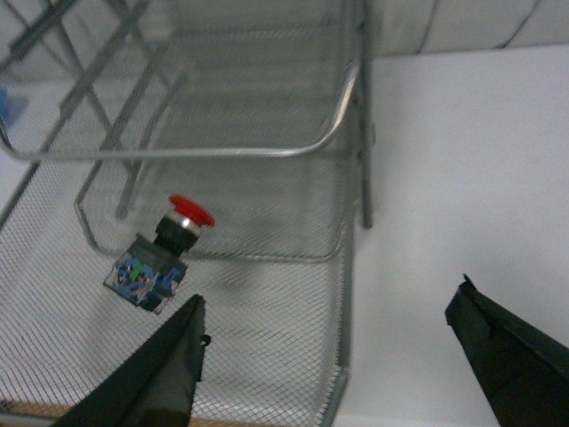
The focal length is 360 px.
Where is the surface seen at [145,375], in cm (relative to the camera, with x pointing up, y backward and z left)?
(-3.1, -6.9, 2.7)

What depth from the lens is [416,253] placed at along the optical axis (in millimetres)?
352

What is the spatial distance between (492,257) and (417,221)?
0.08 meters

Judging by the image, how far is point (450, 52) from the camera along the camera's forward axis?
18.67 inches

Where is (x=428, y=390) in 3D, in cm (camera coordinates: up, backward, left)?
(-13.8, -28.0, -11.4)

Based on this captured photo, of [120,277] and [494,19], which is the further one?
[494,19]

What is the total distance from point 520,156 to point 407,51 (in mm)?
200

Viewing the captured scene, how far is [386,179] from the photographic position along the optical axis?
0.41 meters

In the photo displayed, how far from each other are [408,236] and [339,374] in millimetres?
195

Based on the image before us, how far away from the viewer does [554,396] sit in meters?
0.07

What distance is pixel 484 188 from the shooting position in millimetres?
385

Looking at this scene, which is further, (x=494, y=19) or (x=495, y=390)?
(x=494, y=19)

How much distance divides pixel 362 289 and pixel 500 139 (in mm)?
260

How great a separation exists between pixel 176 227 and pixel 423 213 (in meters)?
0.25

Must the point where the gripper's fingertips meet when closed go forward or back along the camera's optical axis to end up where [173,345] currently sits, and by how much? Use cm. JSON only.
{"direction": "back", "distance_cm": 2.3}

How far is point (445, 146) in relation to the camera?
42.6 centimetres

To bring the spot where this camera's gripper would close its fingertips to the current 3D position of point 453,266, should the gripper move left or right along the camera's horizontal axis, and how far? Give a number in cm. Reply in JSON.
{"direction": "right", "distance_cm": 15.4}

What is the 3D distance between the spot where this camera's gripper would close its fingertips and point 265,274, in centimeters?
25.6

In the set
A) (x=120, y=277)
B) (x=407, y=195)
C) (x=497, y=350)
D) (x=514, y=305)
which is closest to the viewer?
(x=497, y=350)

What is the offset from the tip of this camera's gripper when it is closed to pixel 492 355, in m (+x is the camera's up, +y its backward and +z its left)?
(-0.010, 0.018, -0.041)

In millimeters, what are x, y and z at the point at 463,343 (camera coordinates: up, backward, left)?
(-34, -94, -48)

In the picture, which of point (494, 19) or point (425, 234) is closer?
point (425, 234)

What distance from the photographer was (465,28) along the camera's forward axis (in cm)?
44.6

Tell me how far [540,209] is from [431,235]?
0.383 ft

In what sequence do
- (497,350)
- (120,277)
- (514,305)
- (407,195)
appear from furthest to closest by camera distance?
(407,195), (514,305), (120,277), (497,350)

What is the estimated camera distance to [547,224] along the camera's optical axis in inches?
13.79

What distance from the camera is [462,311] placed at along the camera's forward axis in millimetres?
94
